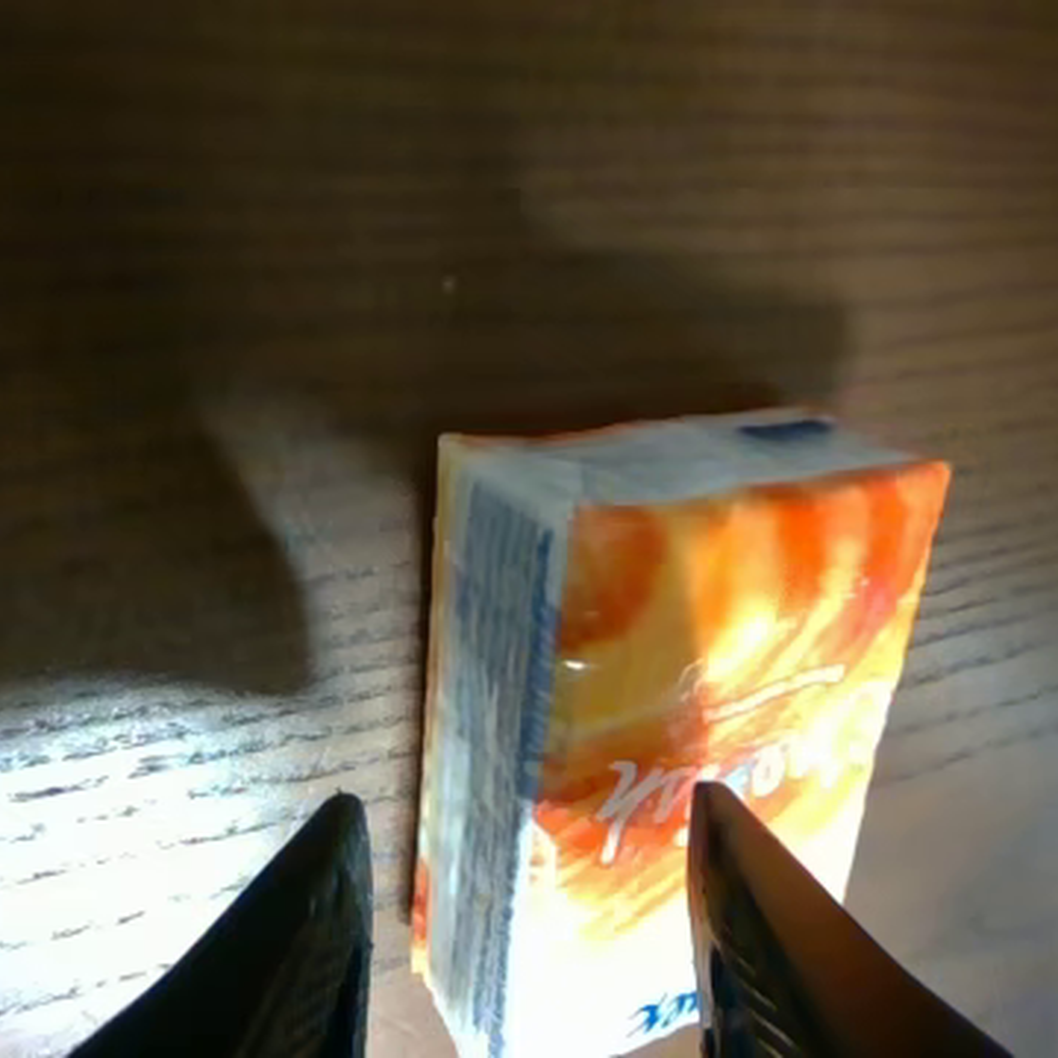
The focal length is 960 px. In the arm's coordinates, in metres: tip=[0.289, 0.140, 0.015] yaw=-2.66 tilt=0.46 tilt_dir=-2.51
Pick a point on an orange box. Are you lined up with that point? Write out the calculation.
Orange box: at (680, 559)
Spot straight below the gripper: (494, 852)
Gap right in the image ≈ 0.018 m
Gap up in the image ≈ 0.031 m
Image right, in the arm's axes = (cos(yaw), sin(yaw)) = (cos(-2.66), sin(-2.66)) = (-0.886, -0.463)
Image up, in the arm's axes = (-sin(yaw), cos(yaw)) = (0.463, -0.886)
Move = gap right * image right + gap up * image up = 0.018 * (-0.886, -0.463) + 0.031 * (0.463, -0.886) = (-0.002, -0.036) m
Target = tip + move = (0.289, 0.140) + (-0.002, -0.036) = (0.287, 0.104) m
Distance to move = sqrt((-0.002)^2 + (-0.036)^2) = 0.036 m
Lined up (within 0.02 m)? 0.036 >= 0.02, so no
